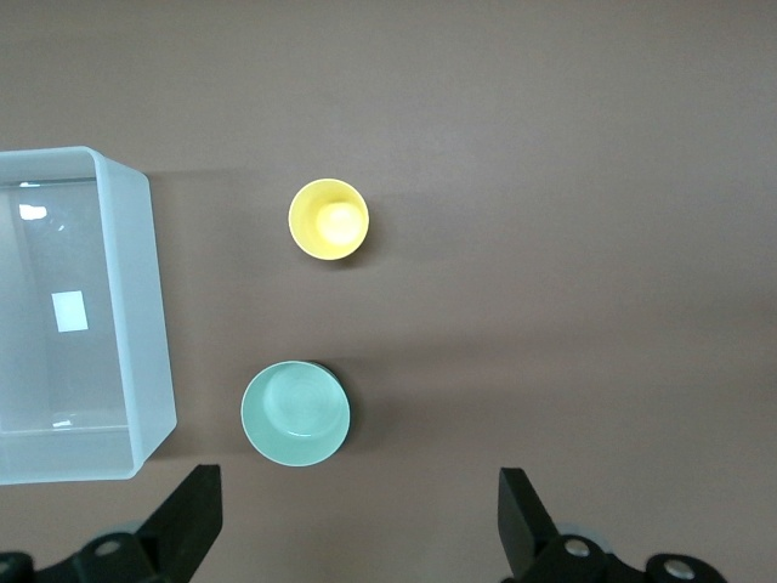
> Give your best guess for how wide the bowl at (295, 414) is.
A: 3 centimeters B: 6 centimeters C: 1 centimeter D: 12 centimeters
D
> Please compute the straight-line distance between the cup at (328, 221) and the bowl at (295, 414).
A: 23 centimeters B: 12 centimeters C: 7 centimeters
A
